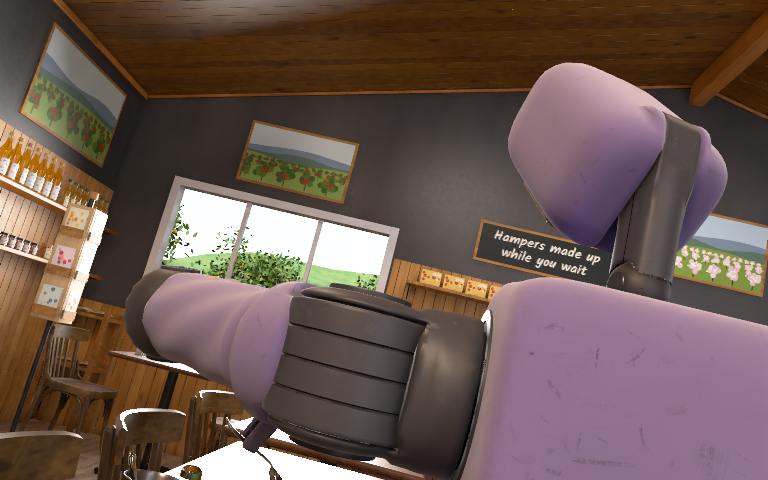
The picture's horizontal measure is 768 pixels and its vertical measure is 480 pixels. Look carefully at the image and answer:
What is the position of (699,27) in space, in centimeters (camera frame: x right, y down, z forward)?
(227.0, -152.9, 468.0)

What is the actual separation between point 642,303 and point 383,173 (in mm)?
5231

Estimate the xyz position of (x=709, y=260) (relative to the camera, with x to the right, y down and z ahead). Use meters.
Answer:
(2.647, 0.167, 5.290)

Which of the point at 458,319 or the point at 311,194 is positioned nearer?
the point at 458,319

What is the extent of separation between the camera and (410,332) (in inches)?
14.45

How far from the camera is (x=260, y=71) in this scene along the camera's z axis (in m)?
5.296

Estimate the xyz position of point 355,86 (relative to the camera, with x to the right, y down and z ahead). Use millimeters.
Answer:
(-245, -1319, 5590)

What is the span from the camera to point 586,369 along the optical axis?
308 millimetres

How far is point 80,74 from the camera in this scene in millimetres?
4663

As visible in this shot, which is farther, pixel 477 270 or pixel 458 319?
pixel 477 270

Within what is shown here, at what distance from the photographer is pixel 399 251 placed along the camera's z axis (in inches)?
212.07

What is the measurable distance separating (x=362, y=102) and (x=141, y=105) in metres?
1.935

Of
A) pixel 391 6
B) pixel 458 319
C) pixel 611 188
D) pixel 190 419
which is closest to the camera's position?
pixel 458 319

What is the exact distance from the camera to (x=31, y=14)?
4041 millimetres

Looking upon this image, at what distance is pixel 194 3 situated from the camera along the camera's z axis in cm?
431.7

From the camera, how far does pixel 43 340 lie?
3.515 m

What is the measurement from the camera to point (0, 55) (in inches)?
151.98

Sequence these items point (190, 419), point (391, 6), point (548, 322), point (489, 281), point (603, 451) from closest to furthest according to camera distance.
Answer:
point (603, 451), point (548, 322), point (190, 419), point (391, 6), point (489, 281)

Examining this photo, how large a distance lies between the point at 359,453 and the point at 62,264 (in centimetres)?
360.2

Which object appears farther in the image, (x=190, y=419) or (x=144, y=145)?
(x=144, y=145)

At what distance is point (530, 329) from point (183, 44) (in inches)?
197.86

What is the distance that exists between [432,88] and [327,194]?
130.3cm

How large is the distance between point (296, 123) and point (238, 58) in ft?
2.585
